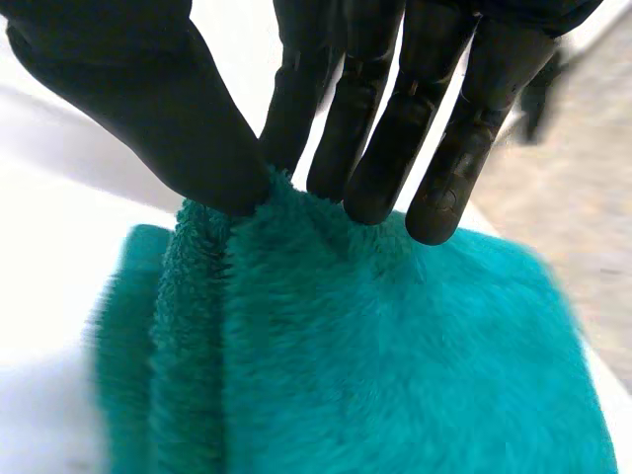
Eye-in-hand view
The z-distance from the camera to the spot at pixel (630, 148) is 63.2 cm.
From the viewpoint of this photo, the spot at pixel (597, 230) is 63.5 cm away.
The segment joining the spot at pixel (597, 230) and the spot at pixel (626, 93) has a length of 24.8 cm.
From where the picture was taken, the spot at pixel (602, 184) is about 65.0 cm away.
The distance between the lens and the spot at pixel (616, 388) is 53.6 cm.
